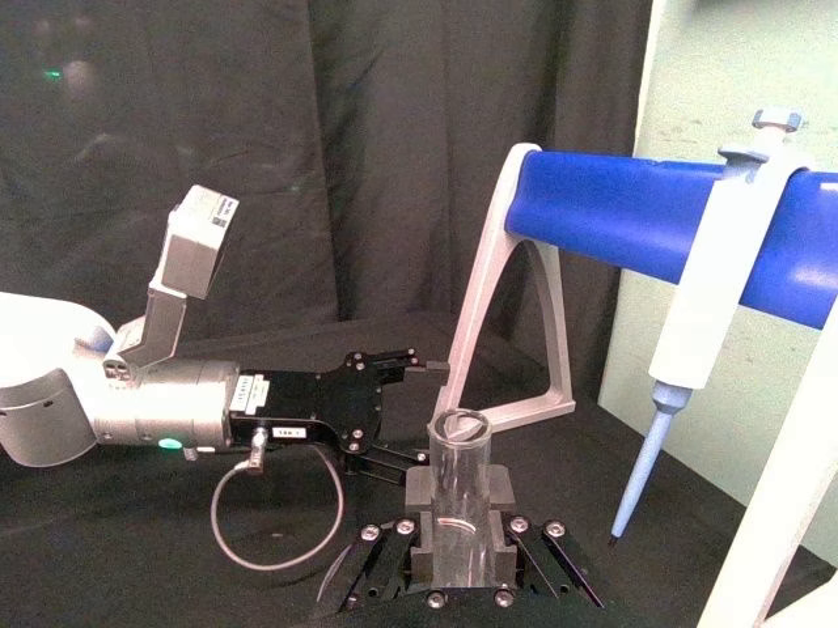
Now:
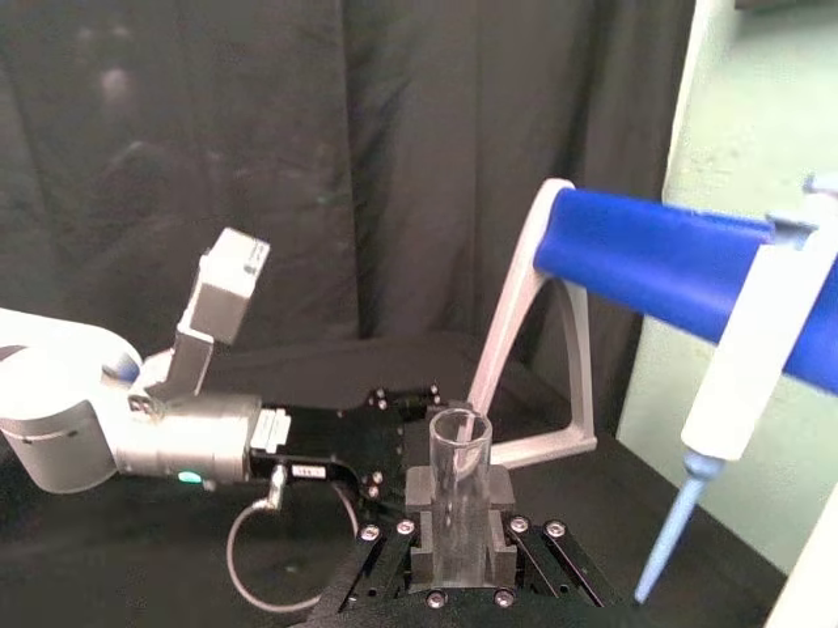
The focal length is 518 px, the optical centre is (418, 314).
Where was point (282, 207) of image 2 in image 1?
[254, 190]
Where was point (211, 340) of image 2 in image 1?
[184, 296]
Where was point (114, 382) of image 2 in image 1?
[88, 353]
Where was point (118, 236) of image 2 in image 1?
[88, 224]
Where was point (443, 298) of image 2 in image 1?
[420, 278]
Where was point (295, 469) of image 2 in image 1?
[275, 430]
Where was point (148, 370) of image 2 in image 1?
[122, 336]
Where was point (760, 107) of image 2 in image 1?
[720, 76]
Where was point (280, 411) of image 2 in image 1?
[259, 376]
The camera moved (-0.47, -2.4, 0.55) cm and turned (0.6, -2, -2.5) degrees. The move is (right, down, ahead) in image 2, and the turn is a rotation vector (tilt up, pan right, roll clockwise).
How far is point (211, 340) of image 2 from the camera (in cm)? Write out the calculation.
In image 1: (184, 296)
Lens distortion: small
Corrected for the turn = (184, 296) rotated by (-0.6, 2, 2.5) degrees = (206, 292)
Shift in y = 292 − 340 = -48 px
Pixels from centre = 292 − 314 = -22 px
Depth = (focal length × move down − pixels from centre × move ahead) / shift = (518 × (-2.4) − (-22) × 0.55) / (-48) = (-1243.2 − (-12.1)) / (-48) = -1231.1 / (-48) = 25.6 cm
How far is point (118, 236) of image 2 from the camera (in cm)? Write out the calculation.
In image 1: (88, 224)
Lens distortion: small
Corrected for the turn = (88, 224) rotated by (-0.6, 2, 2.5) degrees = (117, 218)
Shift in y = 218 − 236 = -18 px
Pixels from centre = 218 − 314 = -96 px
Depth = (focal length × move down − pixels from centre × move ahead) / shift = (518 × (-2.4) − (-96) × 0.55) / (-18) = (-1243.2 − (-52.8)) / (-18) = -1190.4 / (-18) = 66.1 cm
